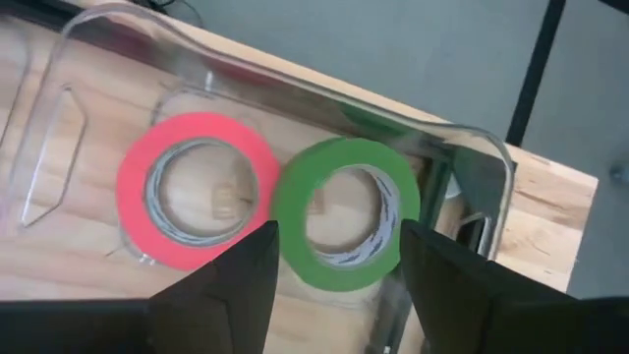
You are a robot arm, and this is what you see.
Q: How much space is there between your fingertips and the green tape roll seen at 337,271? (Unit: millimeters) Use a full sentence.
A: Right now, the green tape roll seen at 337,271 is 139 mm from the gripper tips.
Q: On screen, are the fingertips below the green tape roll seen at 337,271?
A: No.
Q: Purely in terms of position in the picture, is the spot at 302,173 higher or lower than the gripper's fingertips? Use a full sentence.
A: The spot at 302,173 is higher in the picture.
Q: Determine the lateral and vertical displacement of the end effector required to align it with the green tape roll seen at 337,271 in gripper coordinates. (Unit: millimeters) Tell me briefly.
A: Move the gripper 9 mm right and 93 mm down.
